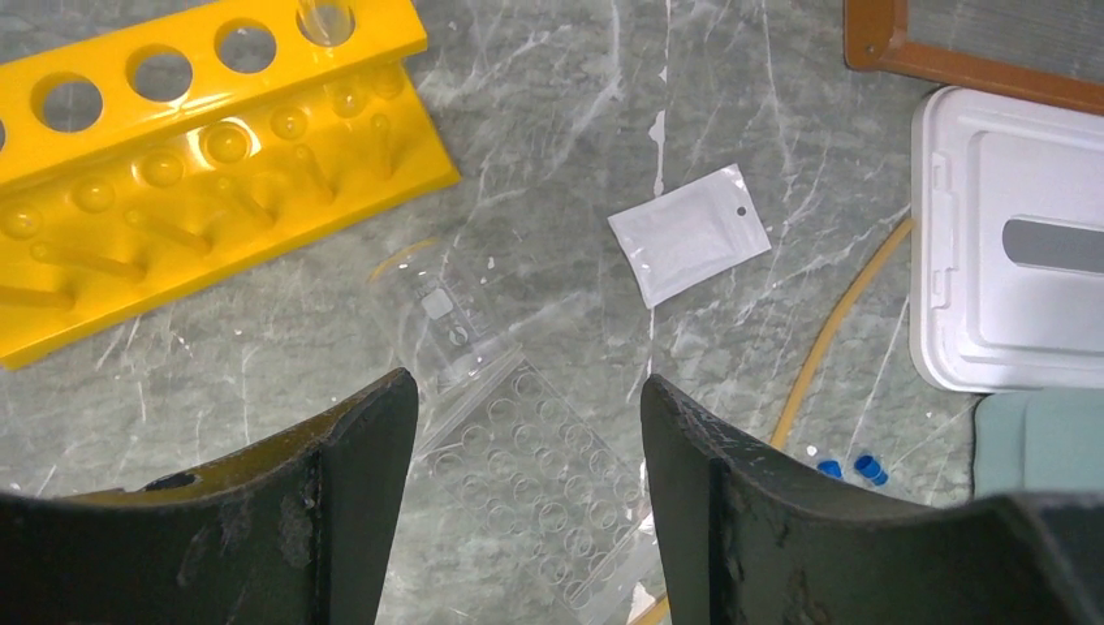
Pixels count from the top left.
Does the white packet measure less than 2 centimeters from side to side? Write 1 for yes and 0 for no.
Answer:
0
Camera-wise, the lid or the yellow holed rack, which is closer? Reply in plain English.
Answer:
Of the lid and the yellow holed rack, the shallower in depth is the yellow holed rack.
